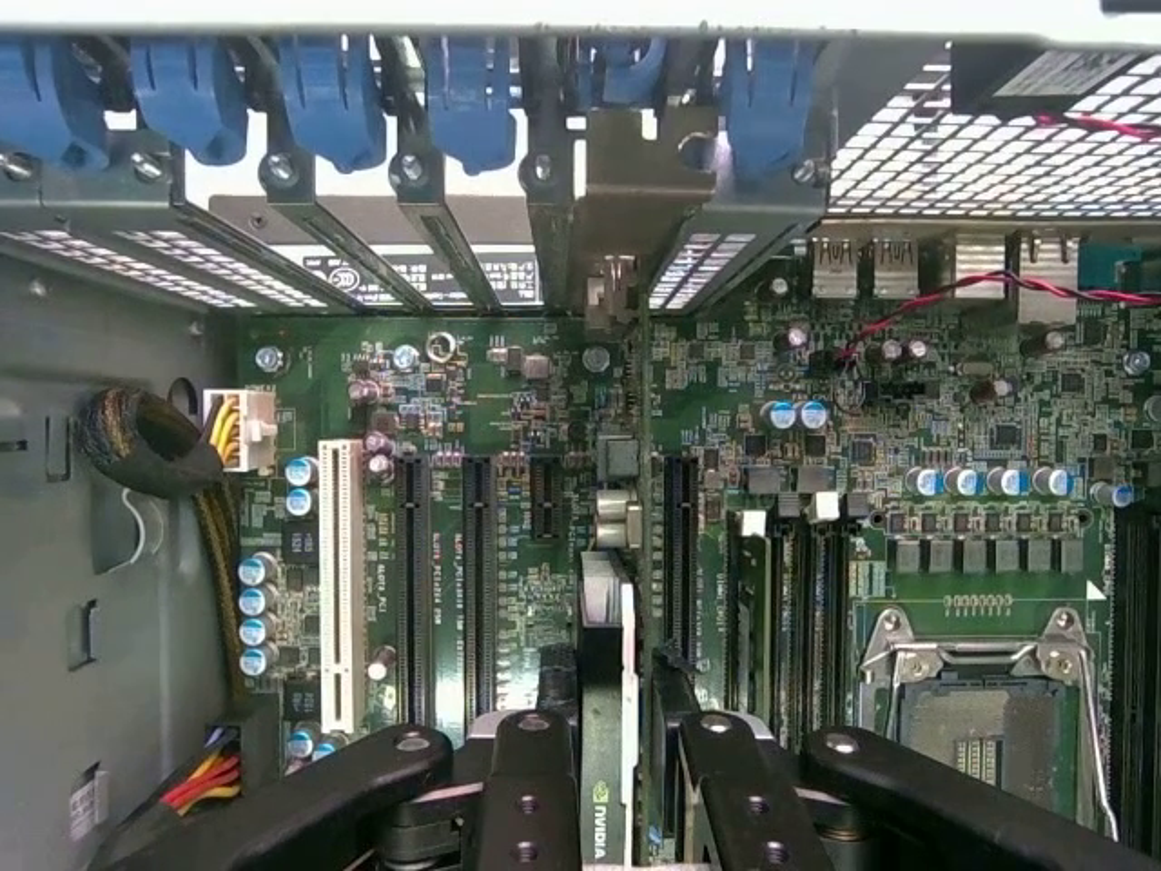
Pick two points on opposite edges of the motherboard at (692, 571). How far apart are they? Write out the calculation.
Physical size ≈ 26.6 cm
Opposite edges: (263, 598), (1112, 545)
Size in the image = √((1112 - 263)² + (598 - 545)²) = 851 px
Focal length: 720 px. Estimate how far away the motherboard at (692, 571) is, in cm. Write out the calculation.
Depth = focal length · physical size / size in the image = 720 · 26.6 / 851 = 22.5 cm
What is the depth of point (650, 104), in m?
0.105
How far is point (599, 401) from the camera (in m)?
0.222
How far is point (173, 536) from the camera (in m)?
0.197
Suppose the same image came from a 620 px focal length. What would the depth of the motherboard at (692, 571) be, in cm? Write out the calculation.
Depth = focal length · physical size / size in the image = 620 · 26.6 / 851 = 19.4 cm
